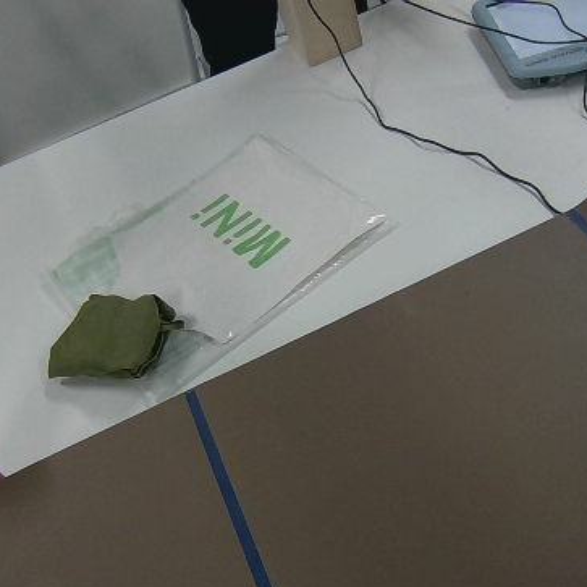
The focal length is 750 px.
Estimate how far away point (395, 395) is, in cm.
63.5
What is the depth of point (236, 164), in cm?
104.0
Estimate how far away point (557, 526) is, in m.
0.541
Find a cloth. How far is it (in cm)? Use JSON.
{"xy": [117, 335], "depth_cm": 82.8}
